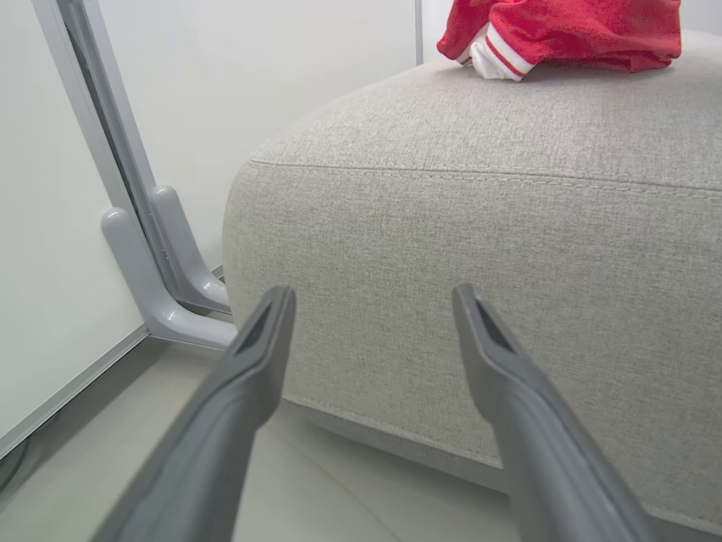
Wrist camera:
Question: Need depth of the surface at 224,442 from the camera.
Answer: Close to 0.069 meters.

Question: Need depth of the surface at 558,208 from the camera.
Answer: Close to 0.217 meters.

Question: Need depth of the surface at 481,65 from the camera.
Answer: Close to 0.333 meters.

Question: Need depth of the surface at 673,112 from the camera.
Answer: Close to 0.227 meters.

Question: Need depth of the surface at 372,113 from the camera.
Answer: Close to 0.319 meters.

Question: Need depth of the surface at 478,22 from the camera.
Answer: Close to 0.354 meters.

